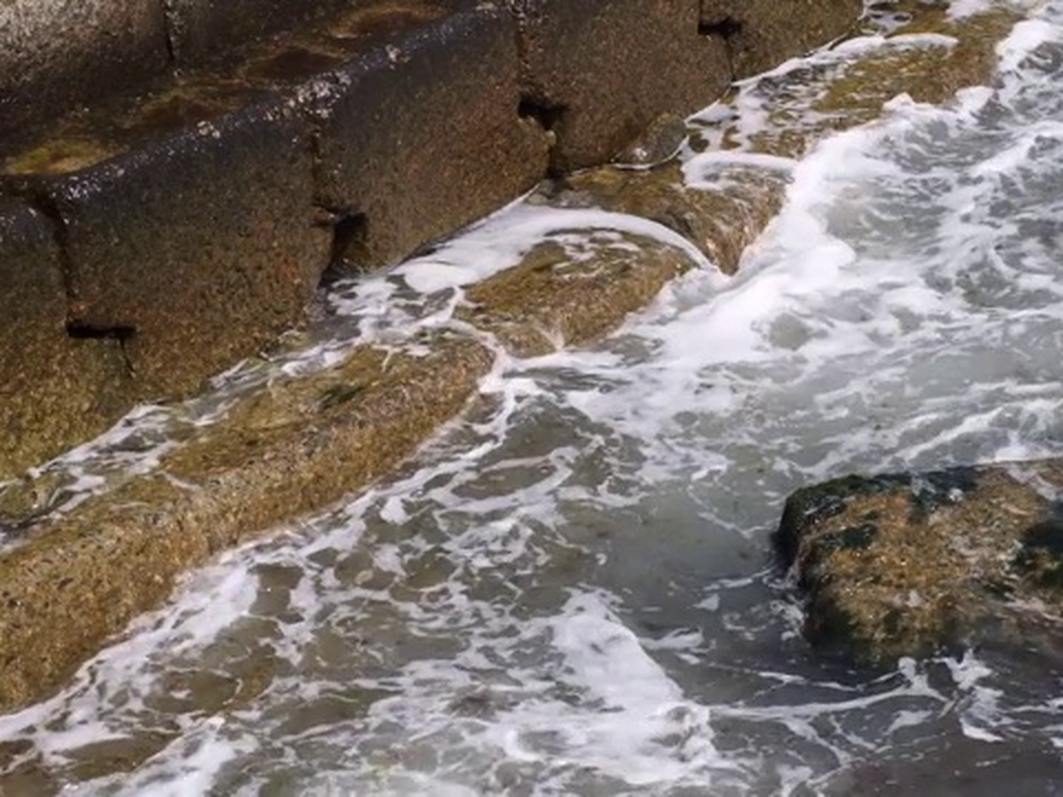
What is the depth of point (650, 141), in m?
7.312
